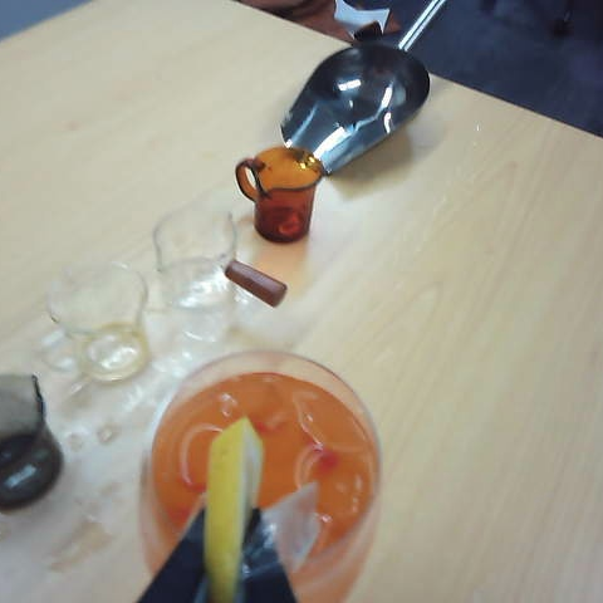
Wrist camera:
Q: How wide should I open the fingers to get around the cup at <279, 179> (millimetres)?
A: Around 58 mm, I'd say.
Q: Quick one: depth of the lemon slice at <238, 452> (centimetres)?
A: Maybe 9.7 cm.
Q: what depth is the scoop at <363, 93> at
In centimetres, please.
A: I'd say 61.1 cm.
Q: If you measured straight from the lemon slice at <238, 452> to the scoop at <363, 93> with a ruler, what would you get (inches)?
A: Roughly 22.8 in.
